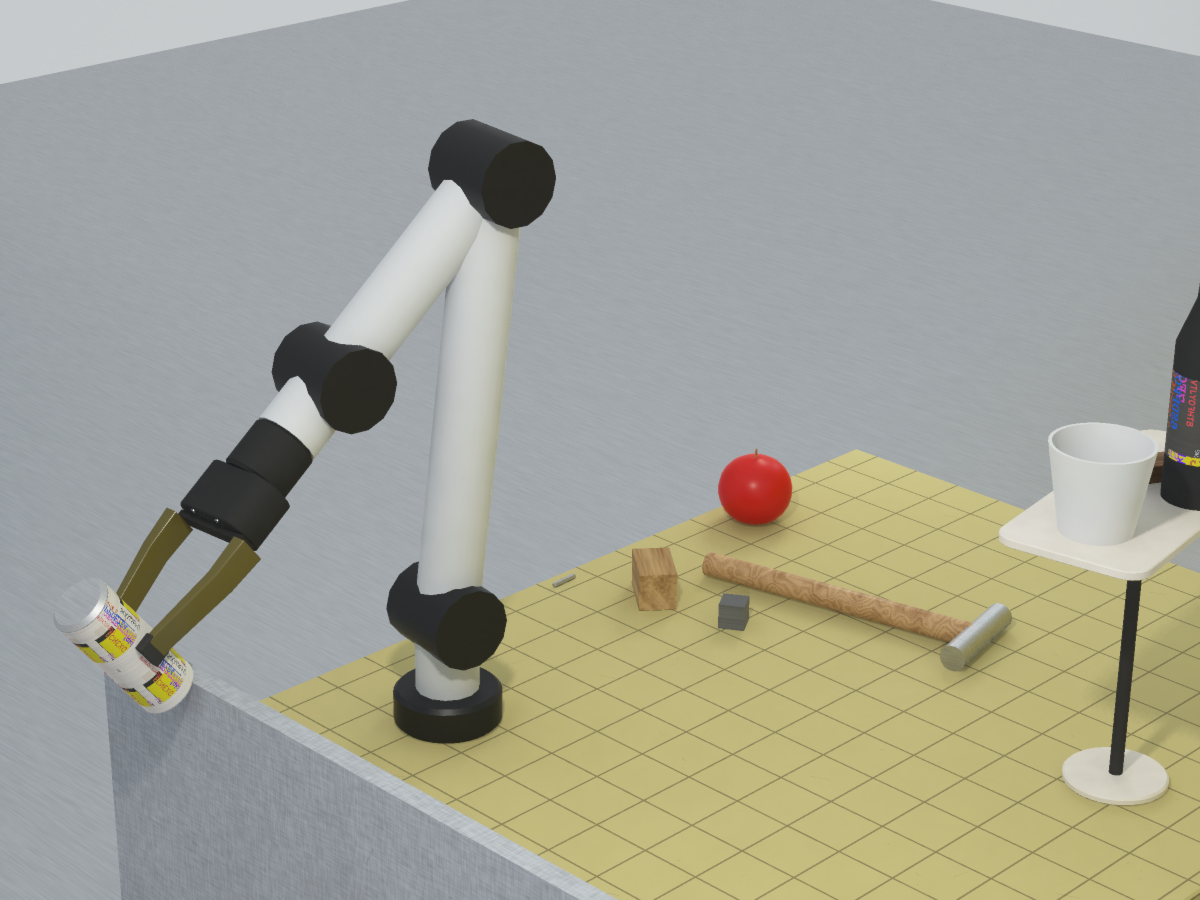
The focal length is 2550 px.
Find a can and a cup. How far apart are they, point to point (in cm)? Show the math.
Can: at (116, 645), depth ≈ 208.4 cm
Cup: at (1100, 480), depth ≈ 203.4 cm
Difference in the image plane ≈ 80.7 cm
Depth difference = 208.4 − 203.4 = 5.0 cm
Straight-line distance = √(difference in the image plane² + depth difference²) = √(80.7² + 5.0²) = 80.9 cm
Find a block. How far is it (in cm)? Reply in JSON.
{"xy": [733, 612], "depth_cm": 252.6}
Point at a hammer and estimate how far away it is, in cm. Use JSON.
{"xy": [869, 607], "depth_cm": 253.9}
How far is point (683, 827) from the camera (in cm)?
218.8
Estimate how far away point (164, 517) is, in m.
2.180
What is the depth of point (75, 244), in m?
5.778
